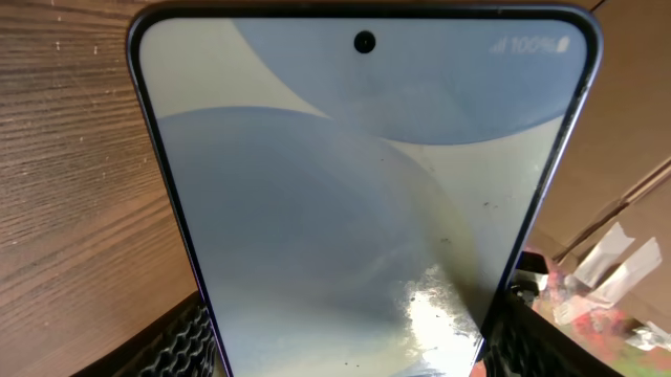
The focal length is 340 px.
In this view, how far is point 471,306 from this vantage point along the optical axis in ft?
0.277

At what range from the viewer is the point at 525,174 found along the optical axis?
0.065 meters

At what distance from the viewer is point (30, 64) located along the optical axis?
0.122 meters

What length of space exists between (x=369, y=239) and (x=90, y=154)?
15.6 centimetres

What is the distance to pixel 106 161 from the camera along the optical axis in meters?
0.172

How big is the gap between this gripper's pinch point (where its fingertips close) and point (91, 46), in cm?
13.7

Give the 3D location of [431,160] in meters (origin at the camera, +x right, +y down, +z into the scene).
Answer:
(0.018, -0.005, 0.065)

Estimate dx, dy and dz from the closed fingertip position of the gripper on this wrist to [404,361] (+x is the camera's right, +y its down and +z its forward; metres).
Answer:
(0.020, 0.016, 0.003)

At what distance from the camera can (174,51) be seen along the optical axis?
55 mm

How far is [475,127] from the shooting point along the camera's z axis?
0.199ft

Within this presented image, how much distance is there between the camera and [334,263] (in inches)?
3.09

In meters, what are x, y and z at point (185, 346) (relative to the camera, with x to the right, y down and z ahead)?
(-0.035, 0.036, 0.077)

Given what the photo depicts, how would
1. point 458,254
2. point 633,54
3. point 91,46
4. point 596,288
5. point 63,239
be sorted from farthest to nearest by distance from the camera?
point 596,288 > point 633,54 > point 63,239 > point 91,46 > point 458,254

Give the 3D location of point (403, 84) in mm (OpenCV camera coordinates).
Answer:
(11, -18, 57)

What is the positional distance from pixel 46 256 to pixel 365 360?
0.598 ft

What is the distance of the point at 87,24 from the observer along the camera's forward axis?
0.128m

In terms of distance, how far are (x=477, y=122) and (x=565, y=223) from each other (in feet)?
3.146

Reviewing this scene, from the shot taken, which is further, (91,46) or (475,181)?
(91,46)

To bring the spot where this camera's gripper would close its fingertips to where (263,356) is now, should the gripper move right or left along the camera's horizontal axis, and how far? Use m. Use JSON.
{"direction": "left", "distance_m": 0.020}

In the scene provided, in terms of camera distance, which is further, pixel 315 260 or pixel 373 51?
pixel 315 260

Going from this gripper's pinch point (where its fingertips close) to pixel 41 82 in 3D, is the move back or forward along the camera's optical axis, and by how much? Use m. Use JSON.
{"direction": "forward", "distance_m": 0.033}

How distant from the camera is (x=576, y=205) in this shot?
816mm

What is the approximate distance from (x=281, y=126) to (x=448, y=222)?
0.129 feet

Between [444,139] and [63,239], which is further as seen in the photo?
[63,239]

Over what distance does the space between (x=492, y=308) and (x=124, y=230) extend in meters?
0.216

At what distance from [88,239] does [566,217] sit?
0.961 m

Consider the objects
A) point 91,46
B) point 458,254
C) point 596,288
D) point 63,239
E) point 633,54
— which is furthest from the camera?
point 596,288
